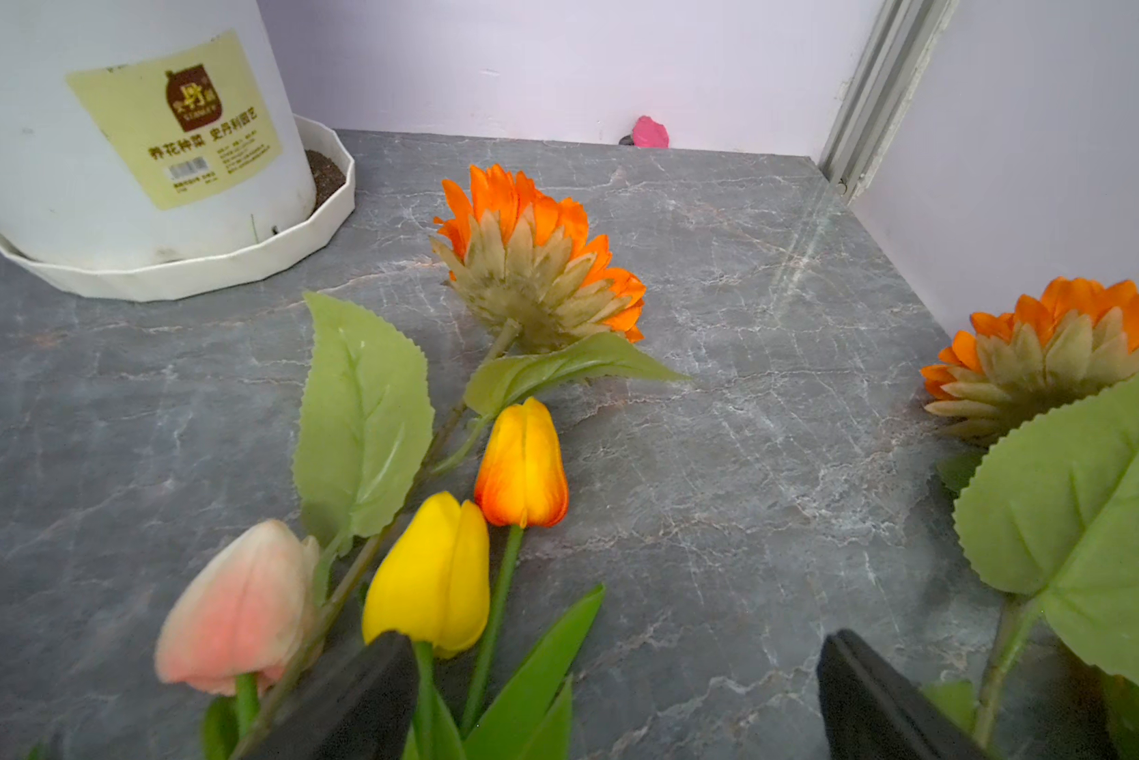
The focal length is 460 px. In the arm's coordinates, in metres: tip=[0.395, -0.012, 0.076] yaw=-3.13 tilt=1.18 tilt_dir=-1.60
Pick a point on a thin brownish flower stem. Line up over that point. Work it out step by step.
Thin brownish flower stem: at (370, 551)
Spot straight below the gripper: (594, 715)
Gap right in the image ≈ -0.075 m
Gap up in the image ≈ 0.037 m
Image right, in the arm's axes = (cos(yaw), sin(yaw)) = (cos(-3.13), sin(-3.13)) = (-1.000, -0.012)
Image up, in the arm's axes = (-sin(yaw), cos(yaw)) = (0.012, -1.000)
Move = gap right × image right + gap up × image up = -0.075 × (-1.000, -0.012) + 0.037 × (0.012, -1.000) = (0.075, -0.036) m
Target = tip + move = (0.395, -0.012) + (0.075, -0.036) = (0.470, -0.048) m
Length of the move = √(0.075² + (-0.036)²) = 0.083 m
Already lined up (within 0.02 m)? 0.083 ≥ 0.02, so no
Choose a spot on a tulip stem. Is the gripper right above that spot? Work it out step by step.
Tulip stem: at (515, 531)
Spot straight below the gripper: (594, 715)
Gap right in the image ≈ -0.030 m
Gap up in the image ≈ 0.046 m
Image right, in the arm's axes = (cos(yaw), sin(yaw)) = (cos(-3.13), sin(-3.13)) = (-1.000, -0.012)
Image up, in the arm's axes = (-sin(yaw), cos(yaw)) = (0.012, -1.000)
Move = gap right × image right + gap up × image up = -0.030 × (-1.000, -0.012) + 0.046 × (0.012, -1.000) = (0.031, -0.046) m
Target = tip + move = (0.395, -0.012) + (0.031, -0.046) = (0.426, -0.058) m
Length of the move = √(0.031² + (-0.046)²) = 0.055 m
Lined up (within 0.02 m)? 0.055 ≥ 0.02, so no
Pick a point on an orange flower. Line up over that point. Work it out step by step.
Orange flower: at (529, 271)
Spot straight below the gripper: (594, 715)
Gap right in the image ≈ -0.035 m
Gap up in the image ≈ 0.128 m
Image right, in the arm's axes = (cos(yaw), sin(yaw)) = (cos(-3.13), sin(-3.13)) = (-1.000, -0.012)
Image up, in the arm's axes = (-sin(yaw), cos(yaw)) = (0.012, -1.000)
Move = gap right × image right + gap up × image up = -0.035 × (-1.000, -0.012) + 0.128 × (0.012, -1.000) = (0.037, -0.128) m
Target = tip + move = (0.395, -0.012) + (0.037, -0.128) = (0.432, -0.140) m
Length of the move = √(0.037² + (-0.128)²) = 0.133 m
Already lined up (within 0.02 m)? 0.133 ≥ 0.02, so no
